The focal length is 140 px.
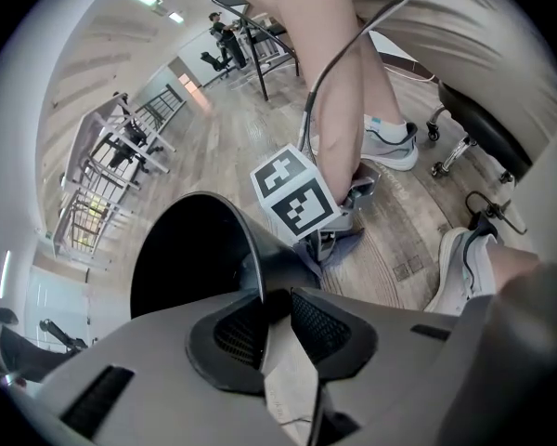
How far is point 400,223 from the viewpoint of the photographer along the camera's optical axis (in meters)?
0.258

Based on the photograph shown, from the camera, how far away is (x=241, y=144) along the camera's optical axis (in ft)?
2.021

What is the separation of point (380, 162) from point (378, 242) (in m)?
0.224

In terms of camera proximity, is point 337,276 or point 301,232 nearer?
point 301,232

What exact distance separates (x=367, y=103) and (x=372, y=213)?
0.254 meters

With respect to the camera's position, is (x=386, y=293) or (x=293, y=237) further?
(x=386, y=293)

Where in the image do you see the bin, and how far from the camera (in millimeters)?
(185,251), 189 millimeters

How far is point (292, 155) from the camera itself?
141mm

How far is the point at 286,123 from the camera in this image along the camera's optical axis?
55.4cm

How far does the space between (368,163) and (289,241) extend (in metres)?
0.309

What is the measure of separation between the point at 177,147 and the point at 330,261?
5.259 ft

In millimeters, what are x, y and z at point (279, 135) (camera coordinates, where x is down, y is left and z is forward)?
(-371, -6, 533)

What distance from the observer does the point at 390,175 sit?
302 millimetres

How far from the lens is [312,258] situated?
9.84 inches

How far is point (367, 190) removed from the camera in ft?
0.587

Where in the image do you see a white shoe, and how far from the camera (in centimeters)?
(389, 140), 24.7 centimeters

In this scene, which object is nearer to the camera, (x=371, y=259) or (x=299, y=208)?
(x=299, y=208)

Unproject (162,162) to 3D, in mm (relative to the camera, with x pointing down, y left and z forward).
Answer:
(-632, 1208, 1146)

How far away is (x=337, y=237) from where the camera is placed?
0.261 m
